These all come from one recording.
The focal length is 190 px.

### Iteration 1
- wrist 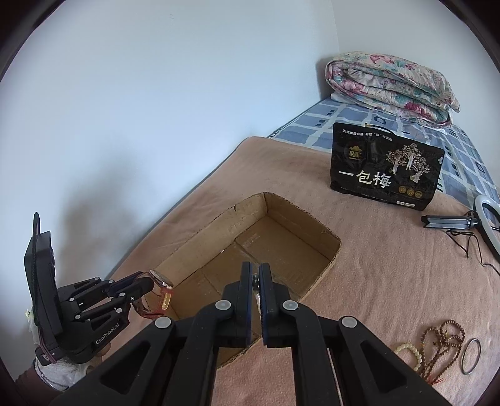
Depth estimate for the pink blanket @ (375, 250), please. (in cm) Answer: Roughly 28 centimetres
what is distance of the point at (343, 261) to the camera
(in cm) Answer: Roughly 28 centimetres

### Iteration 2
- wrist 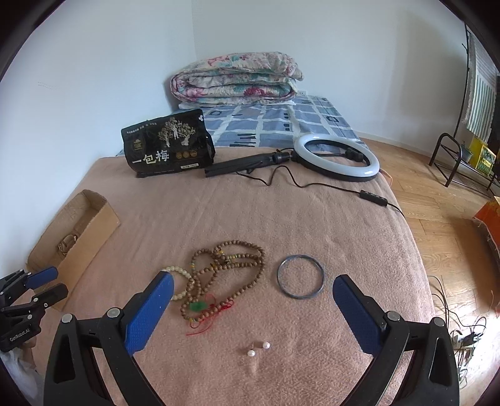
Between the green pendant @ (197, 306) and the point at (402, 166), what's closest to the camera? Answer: The green pendant @ (197, 306)

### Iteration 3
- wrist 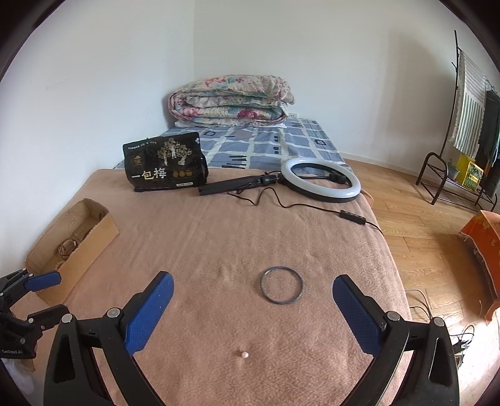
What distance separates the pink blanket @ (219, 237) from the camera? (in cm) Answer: Roughly 37 centimetres
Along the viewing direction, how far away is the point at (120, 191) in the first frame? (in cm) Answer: Roughly 33 centimetres
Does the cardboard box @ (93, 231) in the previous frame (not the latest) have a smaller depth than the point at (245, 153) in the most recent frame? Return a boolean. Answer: True

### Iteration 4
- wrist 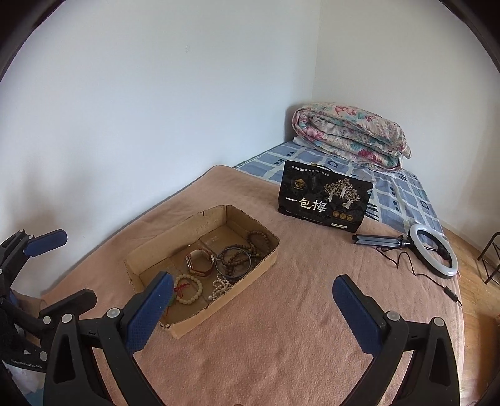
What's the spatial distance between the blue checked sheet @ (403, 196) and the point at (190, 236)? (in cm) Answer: Roughly 96 centimetres
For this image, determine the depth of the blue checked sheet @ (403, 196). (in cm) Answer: Roughly 73 centimetres
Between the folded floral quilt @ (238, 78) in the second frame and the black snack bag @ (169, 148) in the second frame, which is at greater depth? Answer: The folded floral quilt
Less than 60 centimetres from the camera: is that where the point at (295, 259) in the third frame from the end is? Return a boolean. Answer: True
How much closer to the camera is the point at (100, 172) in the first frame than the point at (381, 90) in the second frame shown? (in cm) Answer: 75 centimetres
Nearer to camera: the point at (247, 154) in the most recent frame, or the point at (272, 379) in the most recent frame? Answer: The point at (272, 379) in the most recent frame
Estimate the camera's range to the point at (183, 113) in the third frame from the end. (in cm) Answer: Roughly 37 centimetres
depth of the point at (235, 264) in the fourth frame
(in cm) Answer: Roughly 36 centimetres
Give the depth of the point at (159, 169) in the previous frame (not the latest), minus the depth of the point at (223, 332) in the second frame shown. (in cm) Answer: 26 centimetres
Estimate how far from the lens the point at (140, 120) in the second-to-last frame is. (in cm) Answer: Roughly 81 centimetres
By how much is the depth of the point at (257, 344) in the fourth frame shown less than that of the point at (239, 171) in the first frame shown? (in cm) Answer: 23 centimetres
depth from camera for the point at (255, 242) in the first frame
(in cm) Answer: Roughly 33 centimetres
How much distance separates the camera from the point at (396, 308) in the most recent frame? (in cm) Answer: Roughly 29 centimetres
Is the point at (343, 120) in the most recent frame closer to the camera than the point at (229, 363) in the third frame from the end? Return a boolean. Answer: False
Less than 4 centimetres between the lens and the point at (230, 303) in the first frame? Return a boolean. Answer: False
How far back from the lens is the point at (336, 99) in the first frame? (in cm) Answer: Roughly 81 centimetres
